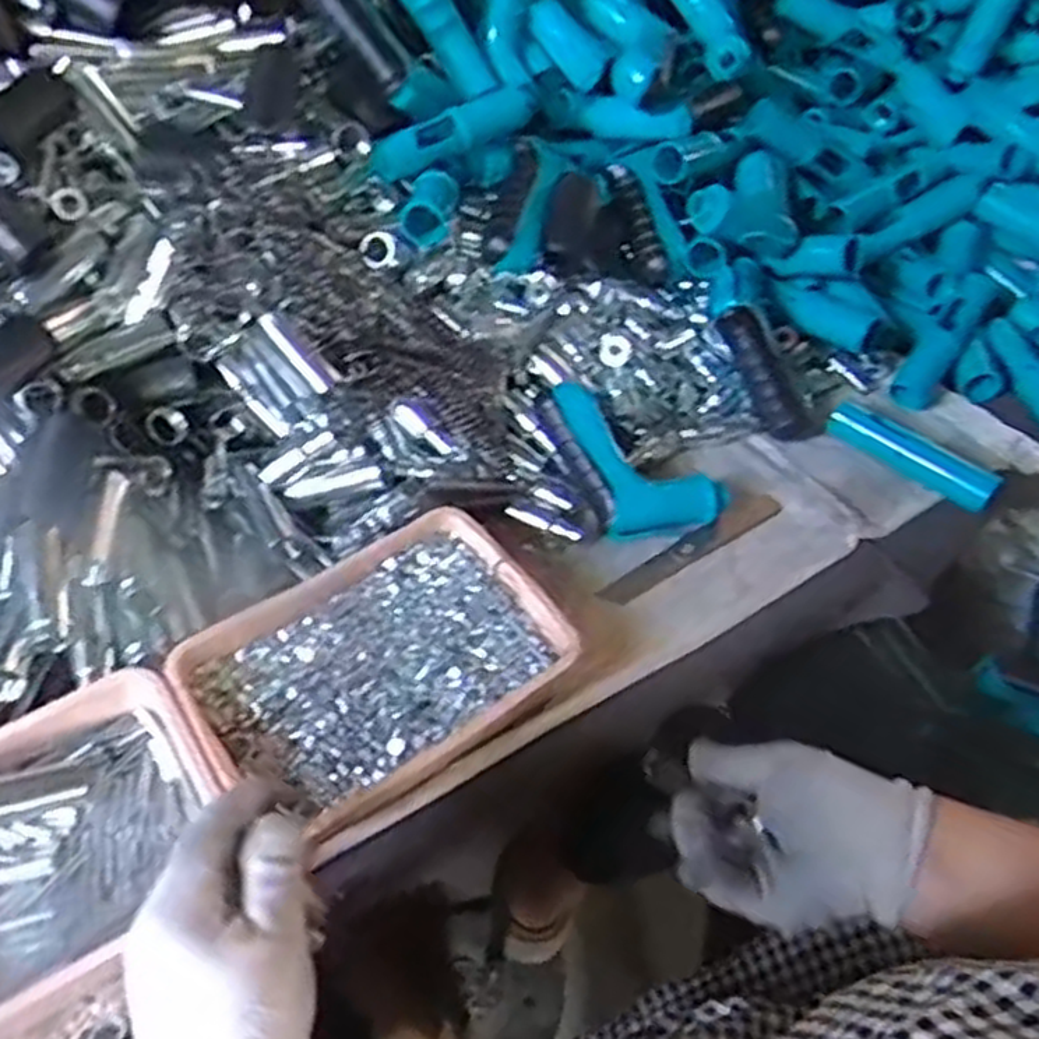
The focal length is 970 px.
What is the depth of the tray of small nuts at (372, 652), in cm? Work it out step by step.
Edges: (212, 764), (539, 586)
Actual size ≈ 21.2 cm
Size in the image = √((539 − 212)² + (764 − 586)²) = 372 px
Depth = focal length × actual size ÷ size in the image = 970 × 21.2 ÷ 372 = 55.3 cm
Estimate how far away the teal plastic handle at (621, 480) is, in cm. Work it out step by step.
Edges: (551, 392), (721, 512)
Actual size ≈ 13.8 cm
Size in the image = √((721 − 551)² + (512 − 392)²) = 208 px
Depth = focal length × actual size ÷ size in the image = 970 × 13.8 ÷ 208 = 64.4 cm
